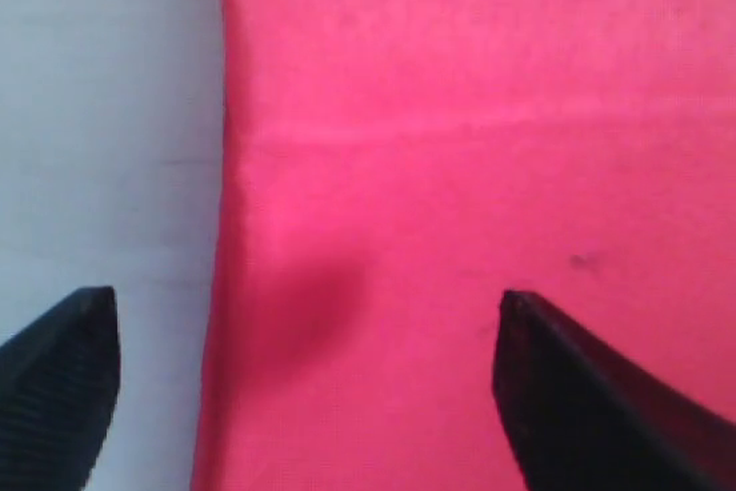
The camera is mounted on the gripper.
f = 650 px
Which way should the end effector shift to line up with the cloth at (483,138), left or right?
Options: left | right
right
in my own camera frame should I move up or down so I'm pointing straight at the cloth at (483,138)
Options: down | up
up
